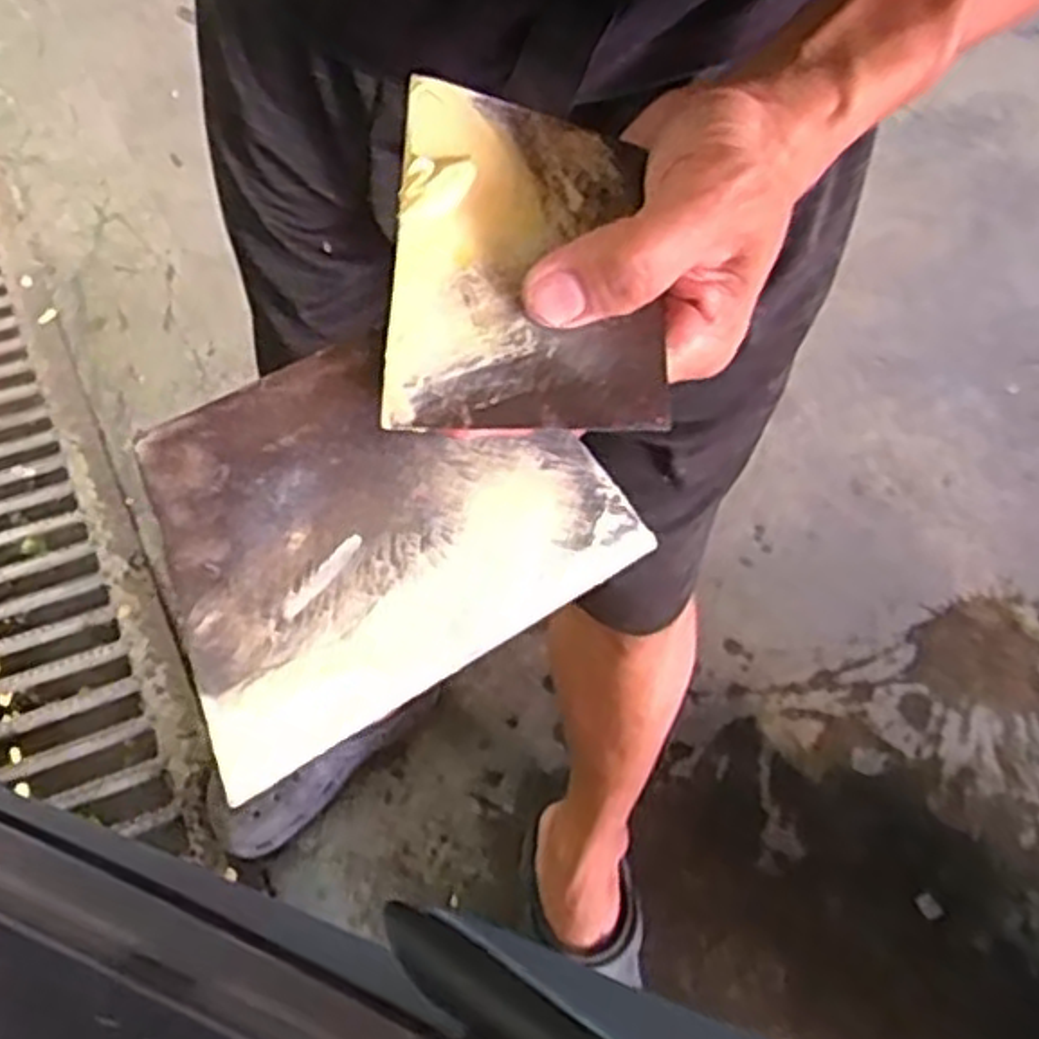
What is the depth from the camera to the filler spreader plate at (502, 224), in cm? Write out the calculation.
Edges: (442, 79), (442, 431)
Actual size parallel to the image plane ≈ 10.7 cm
Apparent size = 431 − 79 = 352 px
Focal length ≈ 1030 px
Distance = focal length × actual size ÷ apparent size = 1030 × 10.7 ÷ 352 = 31.3 cm
